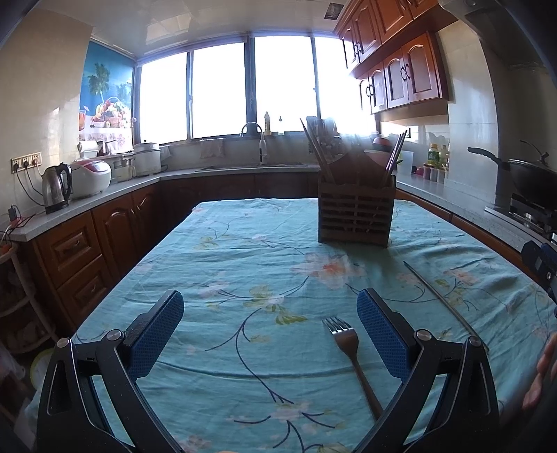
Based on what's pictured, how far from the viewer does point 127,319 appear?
0.205 meters

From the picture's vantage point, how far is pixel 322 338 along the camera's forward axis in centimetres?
19.1

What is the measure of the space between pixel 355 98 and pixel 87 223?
2.308 metres

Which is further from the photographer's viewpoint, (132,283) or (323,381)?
(132,283)

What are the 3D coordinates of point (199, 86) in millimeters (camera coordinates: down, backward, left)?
(-1484, -1804, 708)

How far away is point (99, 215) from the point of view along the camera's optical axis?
2.674ft

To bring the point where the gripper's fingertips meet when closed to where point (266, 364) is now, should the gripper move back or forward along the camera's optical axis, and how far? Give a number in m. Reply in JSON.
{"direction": "forward", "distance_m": 0.035}

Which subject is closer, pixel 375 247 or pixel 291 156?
pixel 375 247

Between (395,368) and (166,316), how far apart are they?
101 millimetres

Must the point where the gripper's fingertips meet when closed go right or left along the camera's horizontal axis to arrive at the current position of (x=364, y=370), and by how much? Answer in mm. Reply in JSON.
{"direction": "right", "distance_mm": 86}

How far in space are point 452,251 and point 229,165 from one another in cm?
181.3

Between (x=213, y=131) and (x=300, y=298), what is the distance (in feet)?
6.933

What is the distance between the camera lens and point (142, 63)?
5.253 feet

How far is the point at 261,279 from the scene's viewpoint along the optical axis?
0.297m

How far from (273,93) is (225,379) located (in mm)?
2226

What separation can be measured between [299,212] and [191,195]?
1.076 m

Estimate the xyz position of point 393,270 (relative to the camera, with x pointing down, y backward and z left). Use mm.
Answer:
(65, -293, -198)

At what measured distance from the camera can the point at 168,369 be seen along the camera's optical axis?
0.497 feet

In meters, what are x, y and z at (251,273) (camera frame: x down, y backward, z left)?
(0.066, -0.313, 0.024)

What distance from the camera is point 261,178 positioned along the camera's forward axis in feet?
4.596

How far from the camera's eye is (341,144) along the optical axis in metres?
1.621

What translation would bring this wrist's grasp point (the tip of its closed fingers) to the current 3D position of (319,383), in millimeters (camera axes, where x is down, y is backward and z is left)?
(94, -11, -43)

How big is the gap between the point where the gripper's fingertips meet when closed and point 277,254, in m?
0.236

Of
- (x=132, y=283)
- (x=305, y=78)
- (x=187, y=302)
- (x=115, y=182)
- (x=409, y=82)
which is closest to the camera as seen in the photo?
(x=187, y=302)

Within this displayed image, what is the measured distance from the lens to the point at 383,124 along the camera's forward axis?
5.824 feet

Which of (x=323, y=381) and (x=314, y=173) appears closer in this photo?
(x=323, y=381)

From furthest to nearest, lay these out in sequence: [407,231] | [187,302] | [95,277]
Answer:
[95,277] → [407,231] → [187,302]
